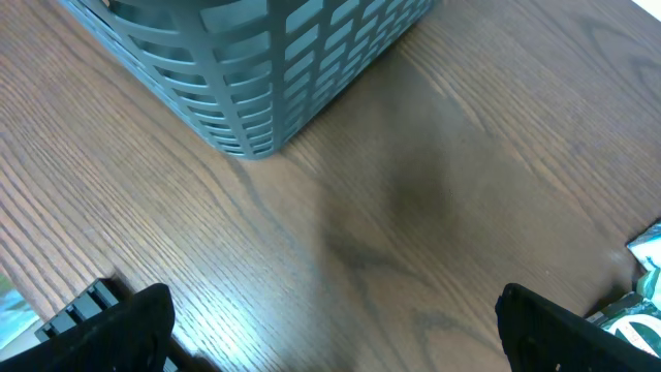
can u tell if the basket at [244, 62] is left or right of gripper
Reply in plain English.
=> Left, as far as I can tell.
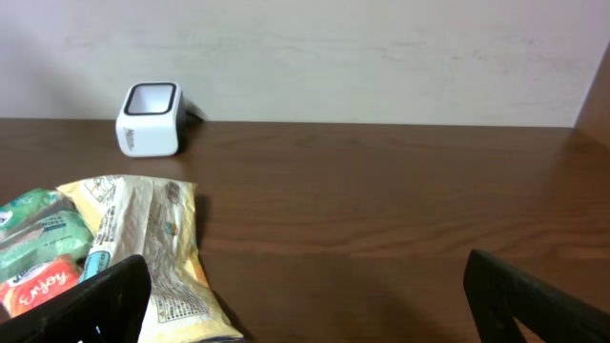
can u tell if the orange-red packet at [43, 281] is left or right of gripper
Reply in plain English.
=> Left, as far as I can tell.
